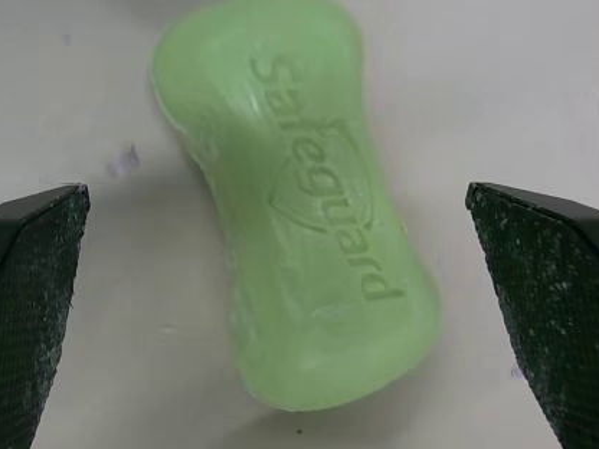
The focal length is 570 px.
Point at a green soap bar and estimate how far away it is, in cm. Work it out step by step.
Location: (294, 199)
Edge pixels: (220, 222), (382, 172)
Apparent size = √((382 − 220)² + (222 − 172)²) = 170 px
Real size ≈ 3.7 cm
Distance from the camera = focal length × real size / apparent size = 570 × 3.7 / 170 = 12.4 cm
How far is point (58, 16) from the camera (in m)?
0.128
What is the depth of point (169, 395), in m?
0.107
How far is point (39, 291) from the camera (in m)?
0.078
